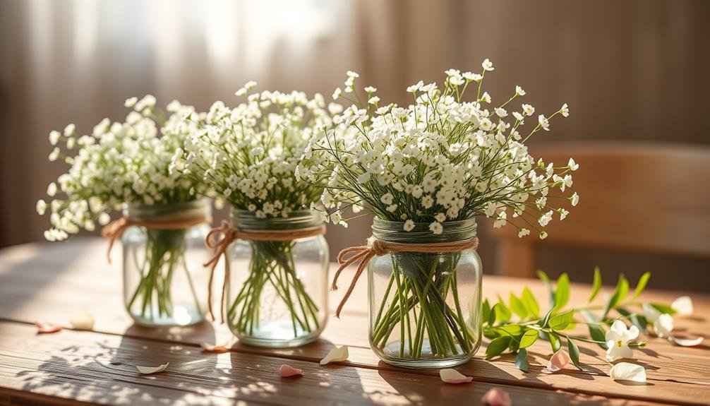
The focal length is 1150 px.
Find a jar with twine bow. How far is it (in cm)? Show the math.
Pixel: (420, 291)
Edge pixels: (396, 222), (444, 367)
Apparent size = sqrt((444 - 396)^2 + (367 - 222)^2) = 153 px
True size ≈ 13.9 cm
Distance from the camera = focal length * true size / apparent size = 1150 * 13.9 / 153 = 104.5 cm
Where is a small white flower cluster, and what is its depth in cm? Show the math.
Pixel: (437, 157)
Edge pixels: (308, 149), (576, 168)
Apparent size = sqrt((576 - 308)^2 + (168 - 149)^2) = 269 px
True size ≈ 23.9 cm
Distance from the camera = focal length * true size / apparent size = 1150 * 23.9 / 269 = 102.2 cm
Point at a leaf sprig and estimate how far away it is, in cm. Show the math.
Pixel: (560, 318)
Edge pixels: (483, 330), (668, 305)
Apparent size = sqrt((668 - 483)^2 + (330 - 305)^2) = 187 px
True size ≈ 19.1 cm
Distance from the camera = focal length * true size / apparent size = 1150 * 19.1 / 187 = 117.5 cm
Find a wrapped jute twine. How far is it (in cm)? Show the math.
Pixel: (384, 250)
Edge pixels: (336, 271), (475, 237)
Apparent size = sqrt((475 - 336)^2 + (271 - 237)^2) = 143 px
True size ≈ 13.0 cm
Distance from the camera = focal length * true size / apparent size = 1150 * 13.0 / 143 = 104.5 cm
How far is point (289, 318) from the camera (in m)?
1.143
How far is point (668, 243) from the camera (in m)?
1.573
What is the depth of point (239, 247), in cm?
114.2
